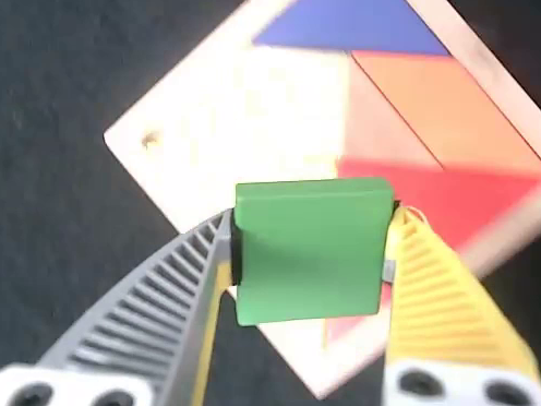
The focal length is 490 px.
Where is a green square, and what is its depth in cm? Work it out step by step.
Pixel: (313, 234)
Endpoints: (243, 254), (383, 247)
Span in pixels = √((383 − 243)² + (254 − 247)²) = 140 px
True span ≈ 3.5 cm
Depth = focal length × true span / span in pixels = 490 × 3.5 / 140 = 12.2 cm
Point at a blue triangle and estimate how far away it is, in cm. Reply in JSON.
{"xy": [352, 10], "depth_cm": 16.3}
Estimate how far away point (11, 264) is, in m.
0.197
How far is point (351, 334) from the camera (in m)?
0.175
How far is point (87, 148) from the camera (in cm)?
18.7
